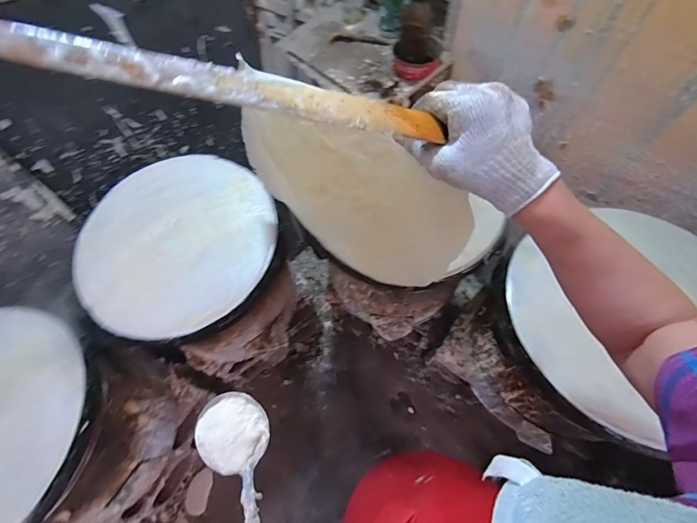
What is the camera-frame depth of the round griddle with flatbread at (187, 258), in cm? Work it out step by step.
Opposite edges: (73, 248), (276, 248)
Real span across the line of sight ~ 39.5 cm
Span in the image = 276 - 73 = 203 px
Focal length ~ 360 px
Distance = focal length * real span / span in the image = 360 * 39.5 / 203 = 70.0 cm
